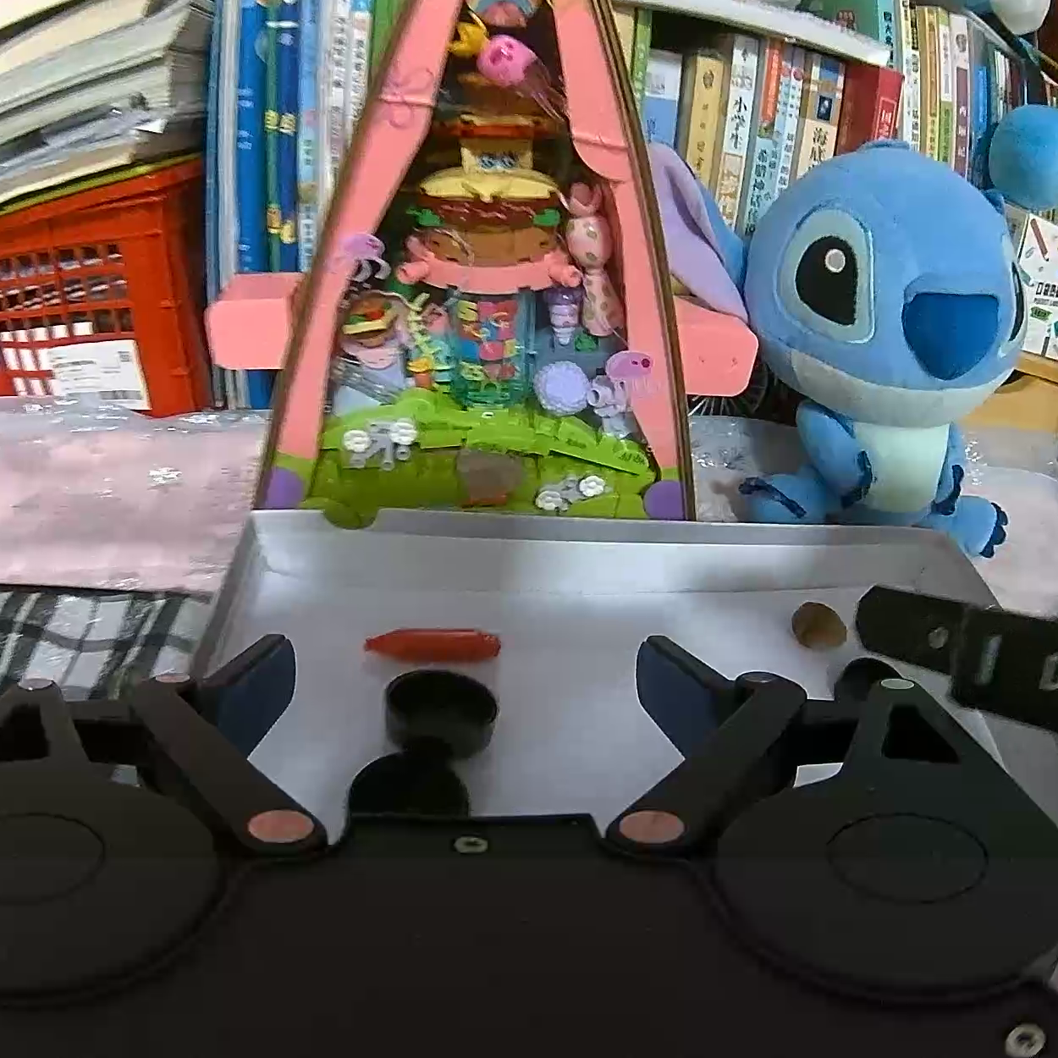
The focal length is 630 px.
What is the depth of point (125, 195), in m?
0.23
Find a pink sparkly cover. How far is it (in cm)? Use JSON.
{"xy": [51, 483], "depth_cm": 26.2}
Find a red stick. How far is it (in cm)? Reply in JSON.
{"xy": [432, 644], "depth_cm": 20.5}
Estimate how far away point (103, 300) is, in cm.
27.6
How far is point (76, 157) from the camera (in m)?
0.21
